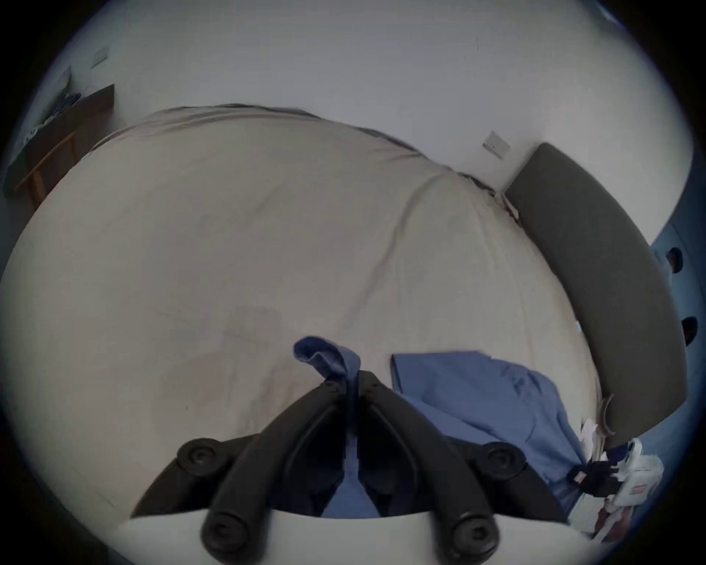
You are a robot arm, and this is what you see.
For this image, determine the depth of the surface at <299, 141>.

The depth is 457 millimeters.

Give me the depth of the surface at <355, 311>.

Around 227 millimeters.

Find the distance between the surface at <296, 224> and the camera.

About 273 millimeters from the camera.

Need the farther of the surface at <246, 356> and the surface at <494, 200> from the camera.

The surface at <494, 200> lies farther out.

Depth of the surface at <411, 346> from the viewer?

Its depth is about 226 millimeters.

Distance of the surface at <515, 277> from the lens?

It's about 445 millimeters away.

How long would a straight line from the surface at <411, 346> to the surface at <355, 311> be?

That's roughly 76 millimeters.

